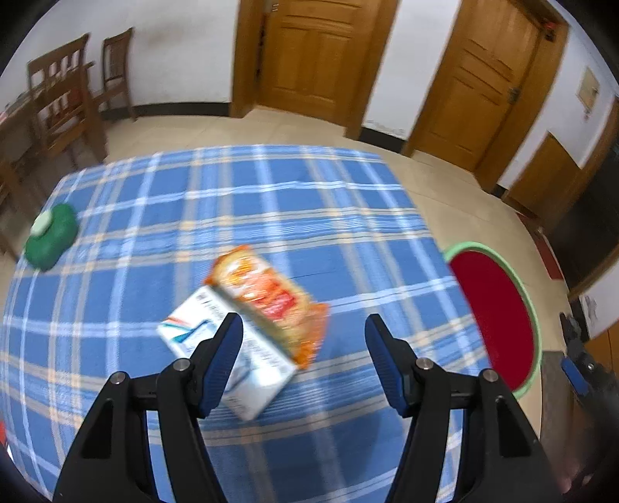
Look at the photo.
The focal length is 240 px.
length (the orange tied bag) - 10.0cm
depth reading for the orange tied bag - 16.1cm
